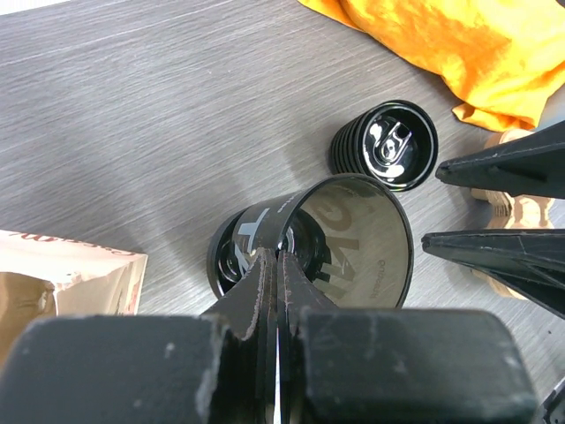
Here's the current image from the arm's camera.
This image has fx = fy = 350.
**Question:** Now determine: the surface at column 445, row 293 or the surface at column 197, row 22, which is farther from the camera?
**Answer:** The surface at column 445, row 293

**Question:** Tell me if the surface at column 392, row 71 is nearer to the camera than 10 inches.
**Answer:** No

**Question:** Which one is closer up, the surface at column 414, row 297 or the surface at column 16, row 296?
**Answer:** The surface at column 16, row 296

**Question:** If you measured straight from the surface at column 197, row 22 to the surface at column 71, row 187 with a ruler, what would you get? [inches] A rough figure will do. Spell it out.
**Answer:** Eight inches

**Question:** How far does the camera sit from the surface at column 203, row 287? [inches] A rough figure will do. Spell it out.
**Answer:** Fourteen inches

**Question:** Has the surface at column 71, row 187 got more than 27 inches of space between it and the camera?
**Answer:** No

